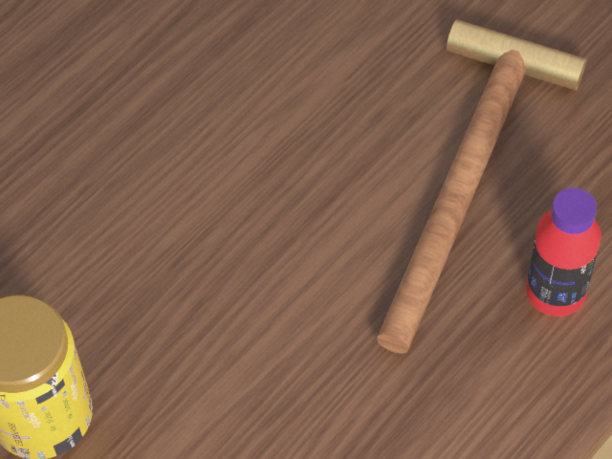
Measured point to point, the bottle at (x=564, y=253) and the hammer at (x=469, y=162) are 0.15 m apart.
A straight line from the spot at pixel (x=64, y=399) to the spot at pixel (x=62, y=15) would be 0.40 m long.
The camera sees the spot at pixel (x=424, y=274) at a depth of 1.22 m.
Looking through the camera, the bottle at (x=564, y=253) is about 1.16 m away.
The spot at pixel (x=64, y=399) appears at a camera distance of 1.12 m.
